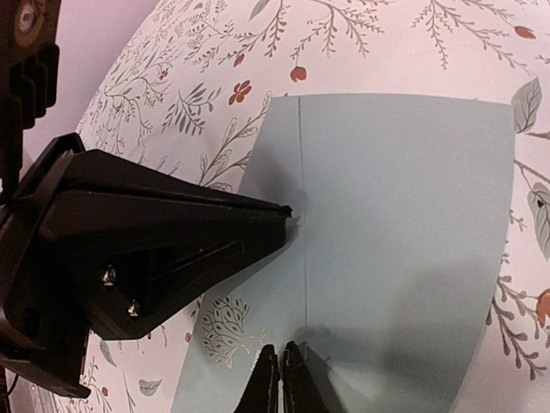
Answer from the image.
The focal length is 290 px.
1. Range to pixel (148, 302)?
The camera is 3.9 inches from pixel (148, 302).
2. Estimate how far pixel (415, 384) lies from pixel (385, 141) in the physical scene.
approx 3.3 inches
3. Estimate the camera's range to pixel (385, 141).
I'd estimate 4.0 inches.
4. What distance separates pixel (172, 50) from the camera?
About 9.9 inches from the camera.
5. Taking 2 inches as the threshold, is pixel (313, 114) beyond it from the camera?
Yes.
